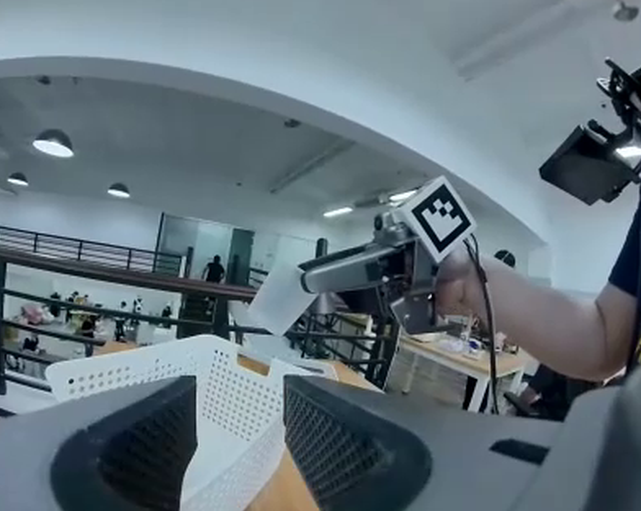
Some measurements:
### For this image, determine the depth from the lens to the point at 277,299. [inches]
10.6 inches

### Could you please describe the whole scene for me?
A gripper's two dark, textured fingers are in the foreground, in front of a white plastic basket with holes in its sides. Beyond it, a person's arm reaches in with another gripper device that has a black-and-white square marker and is holding something pale and translucent. The background is a large white indoor space with dark railings, ceiling lamps and a cluttered table.

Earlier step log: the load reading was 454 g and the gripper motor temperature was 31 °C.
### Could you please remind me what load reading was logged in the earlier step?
454 g

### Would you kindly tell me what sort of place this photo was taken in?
It was taken in a large indoor space with white walls, dark railings and ceiling lamps.

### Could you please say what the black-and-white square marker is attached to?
It is on the hand-held gripper device at the end of the person's arm.

